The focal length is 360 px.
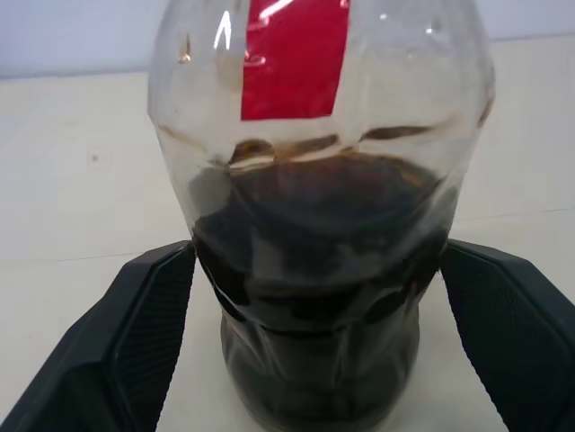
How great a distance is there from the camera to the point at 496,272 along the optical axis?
74 millimetres

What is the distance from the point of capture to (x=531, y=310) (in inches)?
2.53

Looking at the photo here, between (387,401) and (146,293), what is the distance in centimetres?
7.3

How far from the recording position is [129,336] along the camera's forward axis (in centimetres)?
6.2

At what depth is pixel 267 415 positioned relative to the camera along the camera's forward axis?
10.2cm

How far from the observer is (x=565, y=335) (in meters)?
0.06

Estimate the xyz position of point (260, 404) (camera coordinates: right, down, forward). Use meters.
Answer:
(-0.008, 0.054, 0.101)

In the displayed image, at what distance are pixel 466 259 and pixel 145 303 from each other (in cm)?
7.2

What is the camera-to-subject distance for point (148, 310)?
0.223 feet

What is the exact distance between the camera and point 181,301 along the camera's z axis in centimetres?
8.5

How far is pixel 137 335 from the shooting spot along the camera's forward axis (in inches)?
2.51

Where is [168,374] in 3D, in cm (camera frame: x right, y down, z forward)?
(-2.6, 3.4, 7.5)

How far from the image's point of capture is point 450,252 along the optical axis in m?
0.09

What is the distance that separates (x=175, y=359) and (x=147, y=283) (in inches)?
0.82

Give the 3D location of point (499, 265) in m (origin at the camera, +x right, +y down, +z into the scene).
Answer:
(0.045, 0.010, 0.074)

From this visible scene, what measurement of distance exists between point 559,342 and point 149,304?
0.240 ft
